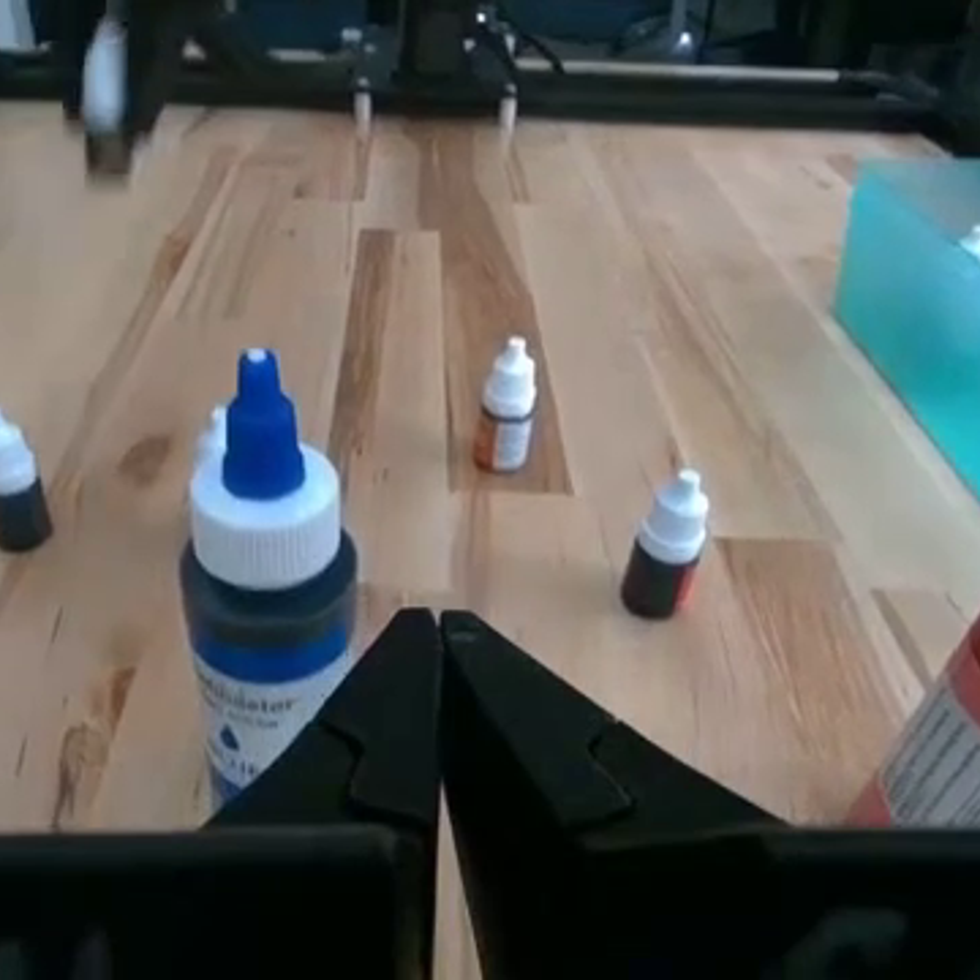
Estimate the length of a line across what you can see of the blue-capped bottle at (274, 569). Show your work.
Actual size ≈ 3.3 cm
Opposite edges: (183, 583), (356, 558)
Size in pixels = √((356 − 183)² + (583 − 558)²) = 175 px
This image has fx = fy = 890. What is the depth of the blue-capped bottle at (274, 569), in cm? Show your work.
Distance from the camera = focal length × actual size / size in pixels = 890 × 3.3 / 175 = 16.8 cm
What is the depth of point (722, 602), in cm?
27.4
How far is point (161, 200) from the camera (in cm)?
52.3
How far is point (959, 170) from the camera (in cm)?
39.0
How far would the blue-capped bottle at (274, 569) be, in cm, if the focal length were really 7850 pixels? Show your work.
Distance from the camera = focal length × actual size / size in pixels = 7850 × 3.3 / 175 = 148.0 cm
